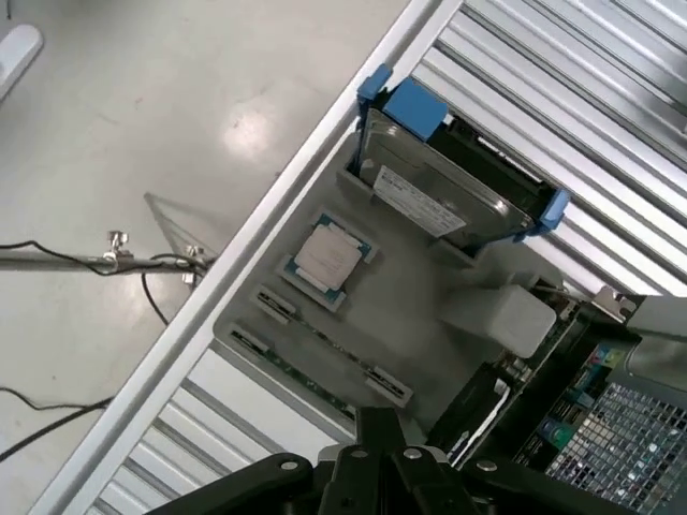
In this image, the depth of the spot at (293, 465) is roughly 0.10 m.
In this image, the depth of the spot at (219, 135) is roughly 1.23 m.
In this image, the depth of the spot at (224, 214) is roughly 1.21 m.
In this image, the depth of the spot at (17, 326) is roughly 1.19 m.
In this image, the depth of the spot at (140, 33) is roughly 1.25 m.
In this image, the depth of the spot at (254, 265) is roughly 0.35 m.
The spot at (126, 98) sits 1.24 m from the camera.
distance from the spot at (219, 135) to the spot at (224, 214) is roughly 0.23 m
